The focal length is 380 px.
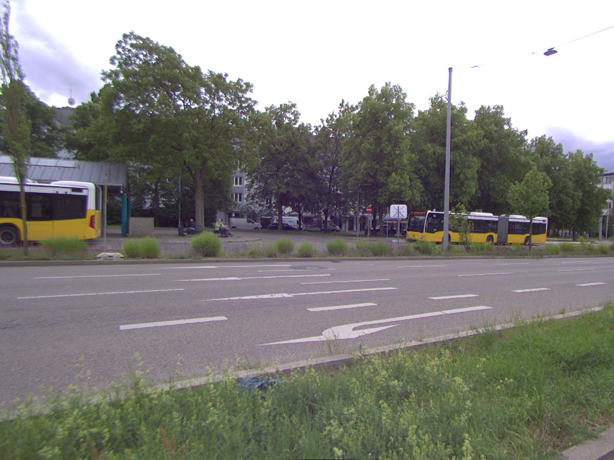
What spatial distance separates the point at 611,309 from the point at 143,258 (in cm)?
1353

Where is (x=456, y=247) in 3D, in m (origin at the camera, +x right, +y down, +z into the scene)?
(9.12, 1.05, 22.55)

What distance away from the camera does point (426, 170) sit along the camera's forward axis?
127 feet

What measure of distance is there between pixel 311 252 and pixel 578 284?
10367 mm

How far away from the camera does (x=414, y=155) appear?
115 feet

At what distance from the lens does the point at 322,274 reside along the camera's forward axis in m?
11.0

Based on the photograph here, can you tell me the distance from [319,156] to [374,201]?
1010 centimetres

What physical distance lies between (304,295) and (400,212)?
14.9 m

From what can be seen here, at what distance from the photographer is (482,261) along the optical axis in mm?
17662

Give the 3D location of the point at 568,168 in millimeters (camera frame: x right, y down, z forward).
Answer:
(42972, -9734, 59973)

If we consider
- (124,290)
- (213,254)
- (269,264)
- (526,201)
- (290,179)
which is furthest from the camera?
(290,179)

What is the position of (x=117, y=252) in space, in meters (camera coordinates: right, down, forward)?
(-6.81, 0.79, 13.94)

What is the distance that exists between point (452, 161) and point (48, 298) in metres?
36.9

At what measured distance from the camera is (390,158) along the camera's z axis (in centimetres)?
3663

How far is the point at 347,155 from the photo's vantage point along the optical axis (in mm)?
41965

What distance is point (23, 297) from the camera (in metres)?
6.87

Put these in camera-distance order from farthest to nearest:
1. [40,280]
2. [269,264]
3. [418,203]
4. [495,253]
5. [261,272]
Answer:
[418,203]
[495,253]
[269,264]
[261,272]
[40,280]

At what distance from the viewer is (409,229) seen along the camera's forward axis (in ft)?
111

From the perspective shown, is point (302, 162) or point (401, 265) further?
point (302, 162)

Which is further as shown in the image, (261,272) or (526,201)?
(526,201)

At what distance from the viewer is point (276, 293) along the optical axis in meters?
7.69

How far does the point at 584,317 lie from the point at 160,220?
148 feet

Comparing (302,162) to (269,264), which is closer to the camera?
(269,264)
